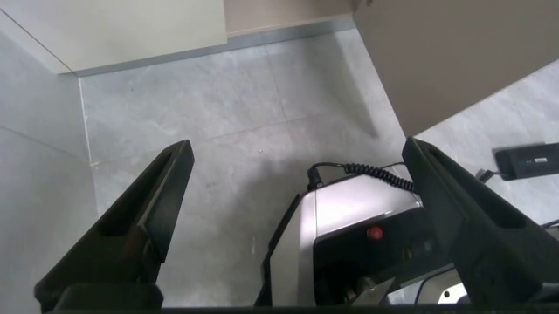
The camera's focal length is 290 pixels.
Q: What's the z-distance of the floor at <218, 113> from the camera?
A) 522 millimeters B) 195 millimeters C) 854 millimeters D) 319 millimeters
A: C)
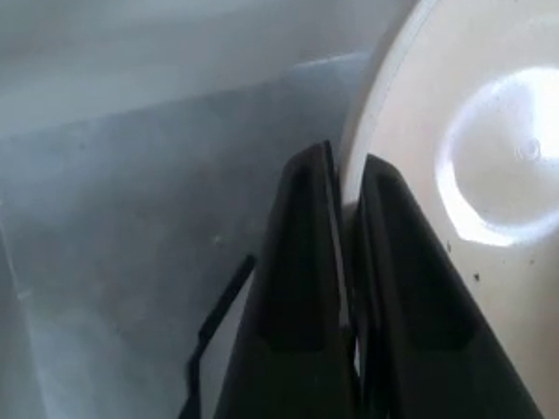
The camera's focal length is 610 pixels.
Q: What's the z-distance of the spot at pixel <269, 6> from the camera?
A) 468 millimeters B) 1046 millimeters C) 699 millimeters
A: A)
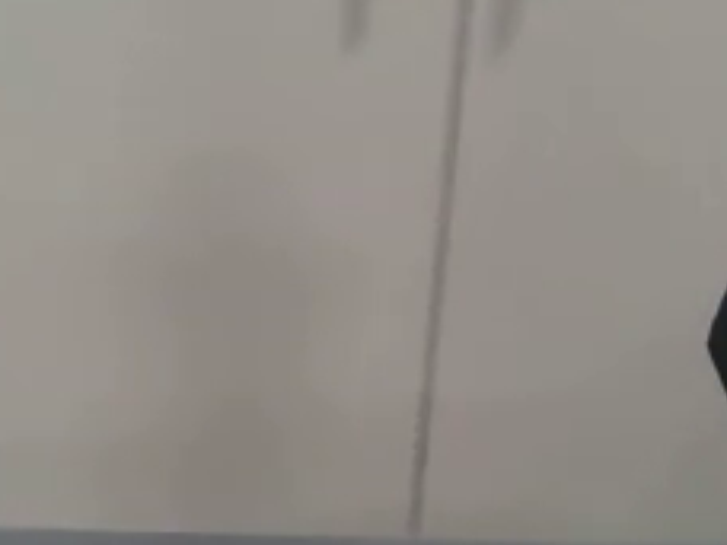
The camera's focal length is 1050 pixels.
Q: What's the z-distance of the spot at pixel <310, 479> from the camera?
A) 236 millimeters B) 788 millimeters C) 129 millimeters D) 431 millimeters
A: B)
